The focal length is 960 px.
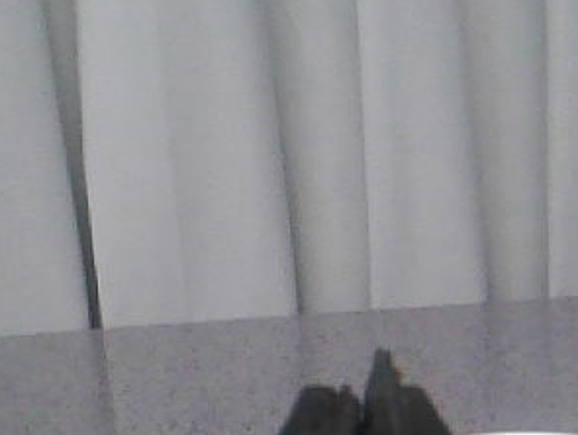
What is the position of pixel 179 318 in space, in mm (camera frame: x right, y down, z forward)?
(-83, 77, 742)

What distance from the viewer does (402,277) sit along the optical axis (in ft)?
2.368

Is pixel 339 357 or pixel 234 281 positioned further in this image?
pixel 234 281

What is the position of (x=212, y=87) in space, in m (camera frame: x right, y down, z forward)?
(-0.055, -0.095, 0.708)

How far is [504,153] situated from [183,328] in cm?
27.6

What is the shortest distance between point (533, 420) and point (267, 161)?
308mm

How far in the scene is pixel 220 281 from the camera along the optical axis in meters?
0.734

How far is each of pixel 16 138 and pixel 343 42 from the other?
250 mm

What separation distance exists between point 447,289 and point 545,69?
7.01 inches

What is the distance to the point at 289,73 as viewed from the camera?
2.360 feet

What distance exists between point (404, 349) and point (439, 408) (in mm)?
118

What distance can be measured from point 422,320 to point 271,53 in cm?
22.6

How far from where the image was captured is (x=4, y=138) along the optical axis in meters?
0.727

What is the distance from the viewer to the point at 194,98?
71.0 centimetres

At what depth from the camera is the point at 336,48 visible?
709 mm

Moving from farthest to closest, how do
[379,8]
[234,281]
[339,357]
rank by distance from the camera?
[234,281] > [379,8] > [339,357]

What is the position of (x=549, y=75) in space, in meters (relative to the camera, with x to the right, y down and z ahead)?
(0.189, -0.103, 0.689)

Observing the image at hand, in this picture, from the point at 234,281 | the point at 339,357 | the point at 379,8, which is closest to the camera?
the point at 339,357

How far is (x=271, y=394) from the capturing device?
562 mm

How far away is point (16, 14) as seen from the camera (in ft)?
2.338

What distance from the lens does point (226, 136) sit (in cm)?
71.3

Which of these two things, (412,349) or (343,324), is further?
(343,324)

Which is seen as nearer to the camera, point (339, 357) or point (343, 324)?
point (339, 357)
